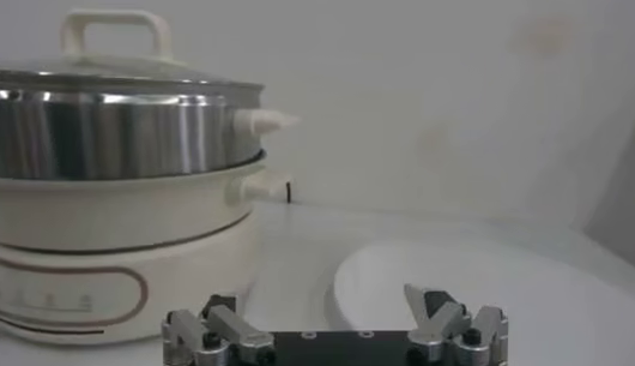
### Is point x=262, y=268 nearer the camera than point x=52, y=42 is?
yes

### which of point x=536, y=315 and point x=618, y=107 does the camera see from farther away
point x=618, y=107

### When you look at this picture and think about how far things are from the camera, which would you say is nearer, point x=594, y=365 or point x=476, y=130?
point x=594, y=365

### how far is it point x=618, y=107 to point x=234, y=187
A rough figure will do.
approx. 65 cm

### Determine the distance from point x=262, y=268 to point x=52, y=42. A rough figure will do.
approx. 63 cm

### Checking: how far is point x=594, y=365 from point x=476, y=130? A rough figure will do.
approx. 44 cm

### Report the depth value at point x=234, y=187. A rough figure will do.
approx. 36 cm

